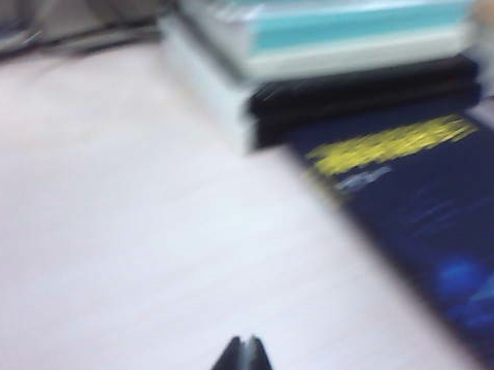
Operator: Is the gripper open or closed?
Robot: Closed, or nearly so
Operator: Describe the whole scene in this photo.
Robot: A blurry view shows a pale tabletop with a stack of what look like books at the upper right. A dark blue item with yellow lettering lies next to the stack, running down the right side. The dark tips of the gripper show at the bottom edge.
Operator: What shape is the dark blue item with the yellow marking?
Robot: Flat and rectangular
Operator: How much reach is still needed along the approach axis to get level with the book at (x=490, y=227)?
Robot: 19.1 cm
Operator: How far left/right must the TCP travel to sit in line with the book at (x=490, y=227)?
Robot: right 14.0 cm
